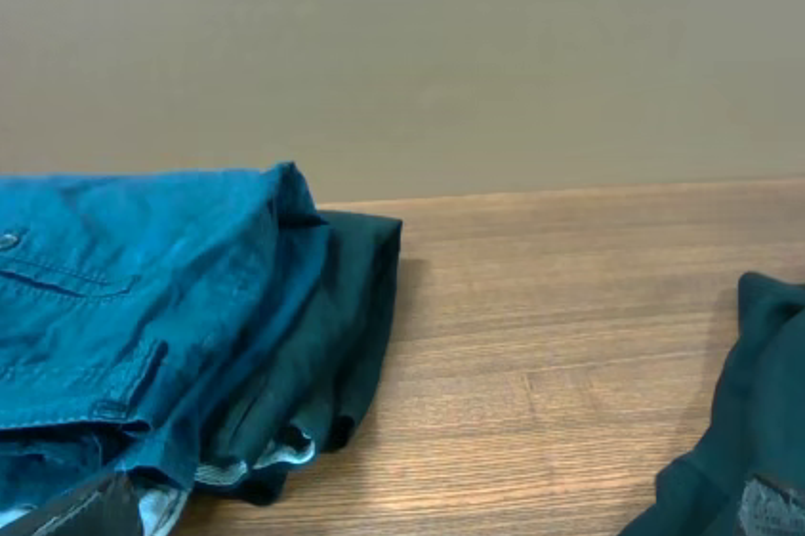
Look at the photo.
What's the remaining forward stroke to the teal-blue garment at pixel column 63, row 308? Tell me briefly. 18.0 centimeters.
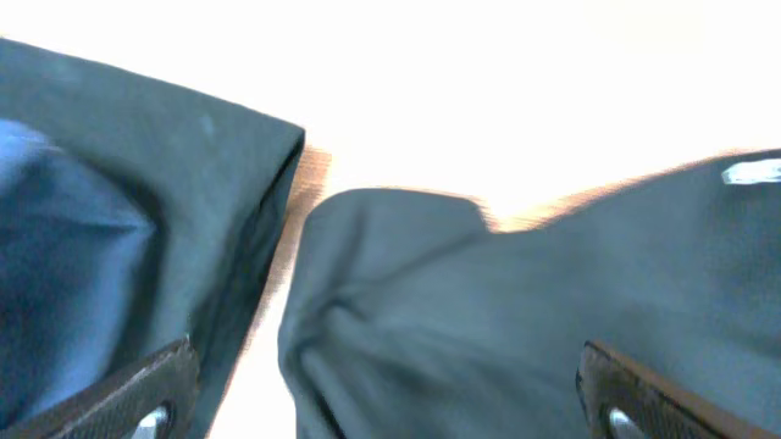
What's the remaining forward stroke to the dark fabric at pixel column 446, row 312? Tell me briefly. 10.6 centimeters.
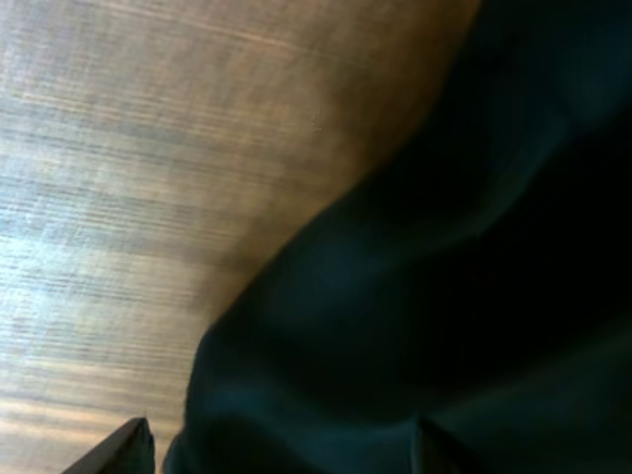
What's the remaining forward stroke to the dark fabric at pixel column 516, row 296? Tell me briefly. 2.7 centimeters.
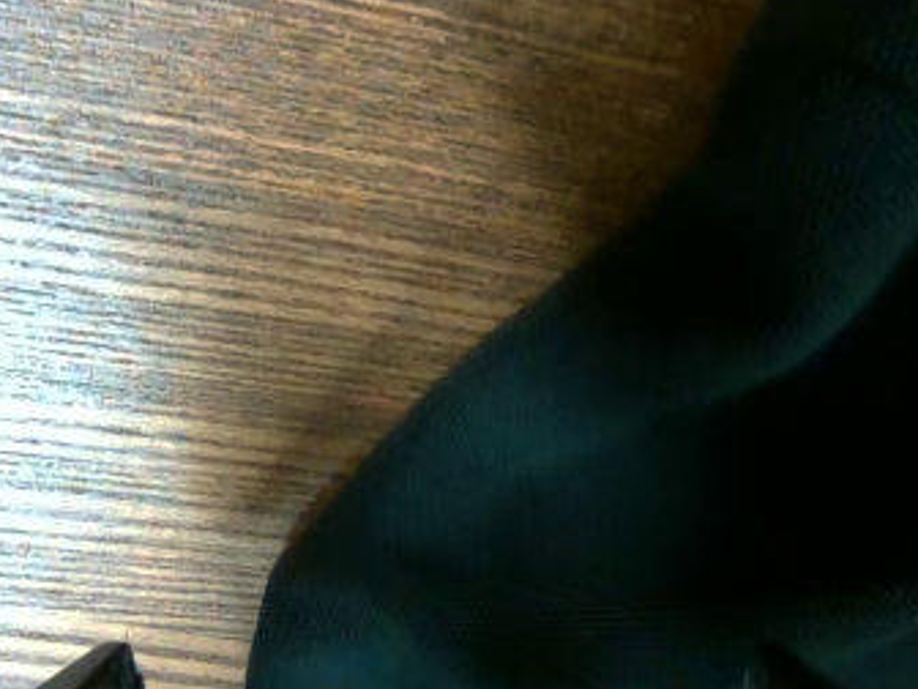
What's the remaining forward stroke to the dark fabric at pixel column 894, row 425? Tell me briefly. 1.5 centimeters.
